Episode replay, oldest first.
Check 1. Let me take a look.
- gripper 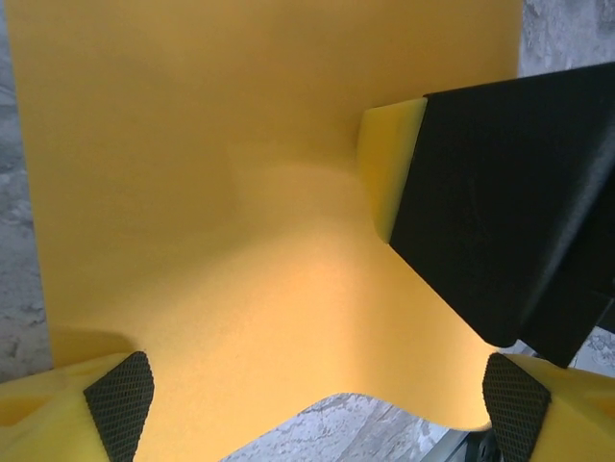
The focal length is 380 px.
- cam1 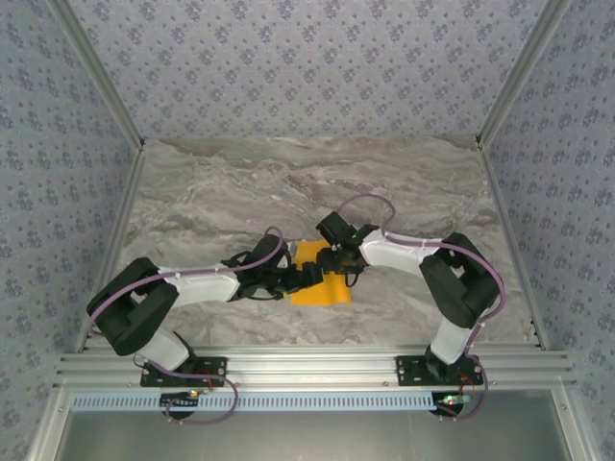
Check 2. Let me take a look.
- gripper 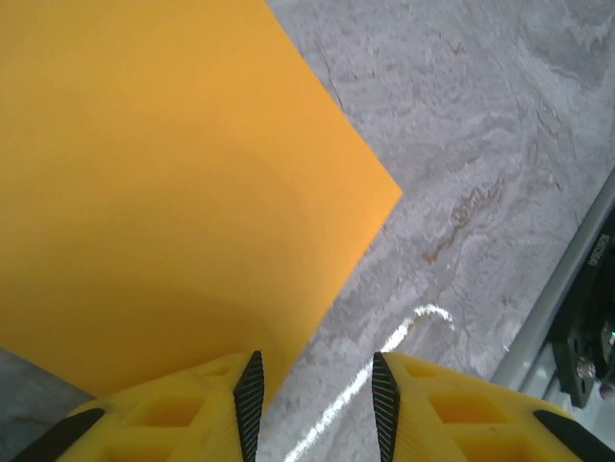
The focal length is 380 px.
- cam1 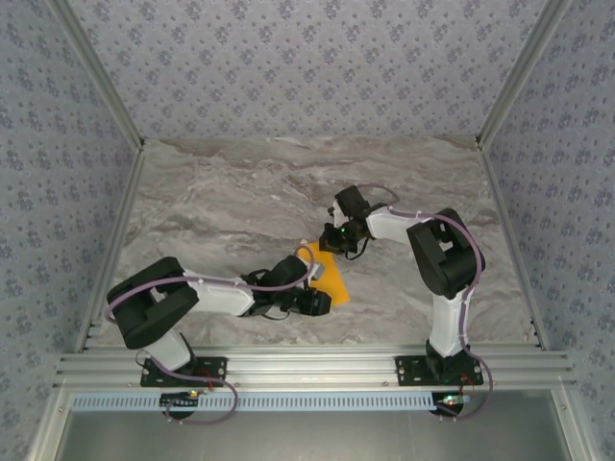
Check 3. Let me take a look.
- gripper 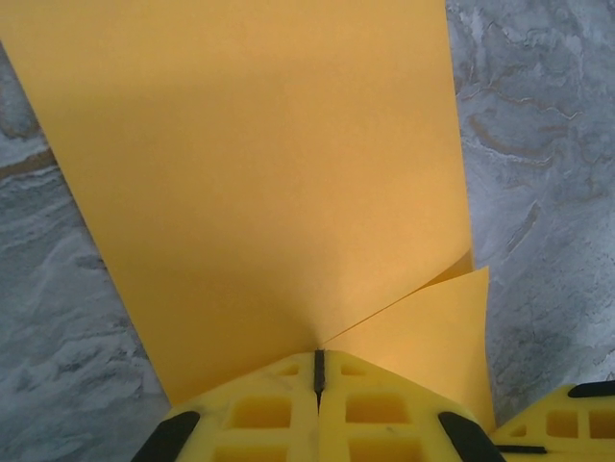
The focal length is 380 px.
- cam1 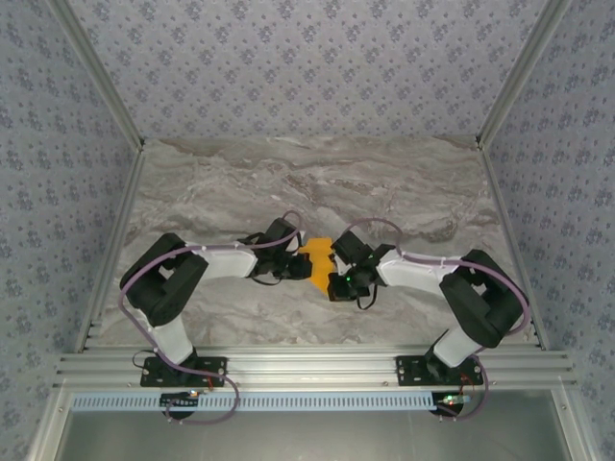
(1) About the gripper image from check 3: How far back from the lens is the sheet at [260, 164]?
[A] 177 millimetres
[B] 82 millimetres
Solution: [B] 82 millimetres
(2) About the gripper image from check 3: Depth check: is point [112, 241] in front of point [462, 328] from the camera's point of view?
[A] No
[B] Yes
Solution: [B] Yes
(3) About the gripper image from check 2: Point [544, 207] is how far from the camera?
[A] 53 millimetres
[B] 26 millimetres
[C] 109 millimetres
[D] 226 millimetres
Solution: [D] 226 millimetres
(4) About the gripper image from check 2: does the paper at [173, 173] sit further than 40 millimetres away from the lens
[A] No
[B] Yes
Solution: [B] Yes
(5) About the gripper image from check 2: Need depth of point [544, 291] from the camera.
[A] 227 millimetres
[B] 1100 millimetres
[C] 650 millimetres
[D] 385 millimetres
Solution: [A] 227 millimetres
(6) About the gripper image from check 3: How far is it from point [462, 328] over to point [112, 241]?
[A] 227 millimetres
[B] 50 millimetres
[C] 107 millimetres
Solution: [C] 107 millimetres
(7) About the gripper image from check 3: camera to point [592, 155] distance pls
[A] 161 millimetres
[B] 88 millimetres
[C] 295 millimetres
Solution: [A] 161 millimetres
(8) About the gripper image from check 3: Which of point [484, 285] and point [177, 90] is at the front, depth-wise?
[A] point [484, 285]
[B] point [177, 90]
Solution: [B] point [177, 90]
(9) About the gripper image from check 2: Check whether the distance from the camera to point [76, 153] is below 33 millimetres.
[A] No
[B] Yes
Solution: [A] No
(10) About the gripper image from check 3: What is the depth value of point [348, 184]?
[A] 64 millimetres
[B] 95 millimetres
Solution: [B] 95 millimetres
